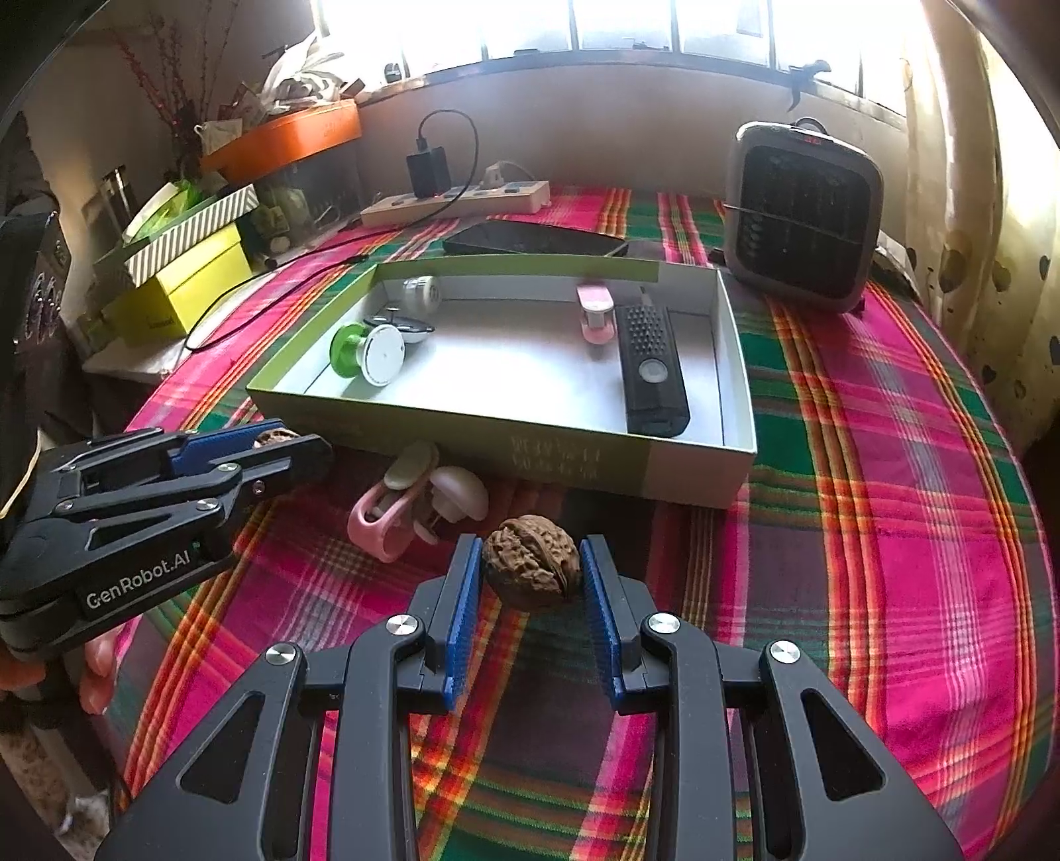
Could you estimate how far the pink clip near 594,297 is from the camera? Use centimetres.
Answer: approx. 21.8cm
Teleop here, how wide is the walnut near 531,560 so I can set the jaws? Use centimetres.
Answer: approx. 2.7cm
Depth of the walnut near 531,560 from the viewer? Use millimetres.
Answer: approx. 109mm
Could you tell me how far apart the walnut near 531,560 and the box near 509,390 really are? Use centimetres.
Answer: approx. 11.8cm
